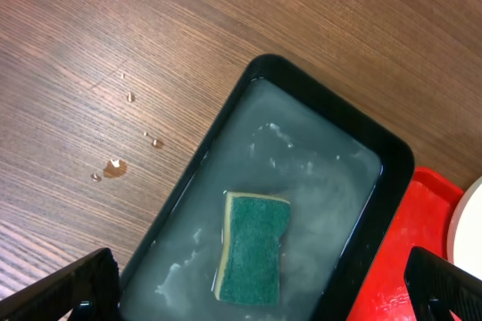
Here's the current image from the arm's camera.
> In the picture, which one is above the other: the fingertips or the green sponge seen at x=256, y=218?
The green sponge seen at x=256, y=218.
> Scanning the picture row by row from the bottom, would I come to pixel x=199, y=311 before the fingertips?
Yes.
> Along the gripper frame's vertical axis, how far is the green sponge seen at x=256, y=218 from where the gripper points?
Down: 3.2 inches.
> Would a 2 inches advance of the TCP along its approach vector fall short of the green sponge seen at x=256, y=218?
Yes.
